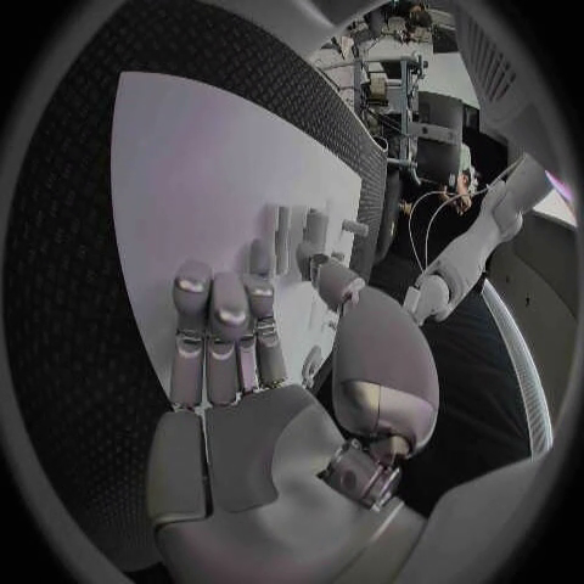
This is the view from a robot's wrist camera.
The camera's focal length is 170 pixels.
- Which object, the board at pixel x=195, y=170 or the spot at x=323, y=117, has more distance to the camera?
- the spot at x=323, y=117
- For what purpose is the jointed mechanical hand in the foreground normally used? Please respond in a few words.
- Grasping and manipulating objects
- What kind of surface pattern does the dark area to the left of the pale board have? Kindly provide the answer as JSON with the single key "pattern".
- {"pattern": "raised, repeating tread-like texture"}
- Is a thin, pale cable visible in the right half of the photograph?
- Yes, a thin, pale cable is visible in the right half of the photograph.
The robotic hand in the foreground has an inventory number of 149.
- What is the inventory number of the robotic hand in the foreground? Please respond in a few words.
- Inventory number 149
